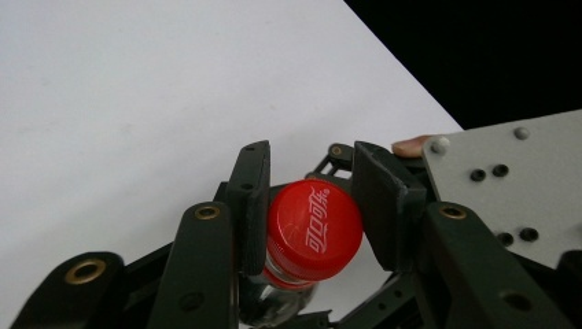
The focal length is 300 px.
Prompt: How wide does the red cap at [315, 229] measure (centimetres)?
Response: I'd put it at 2.9 centimeters.

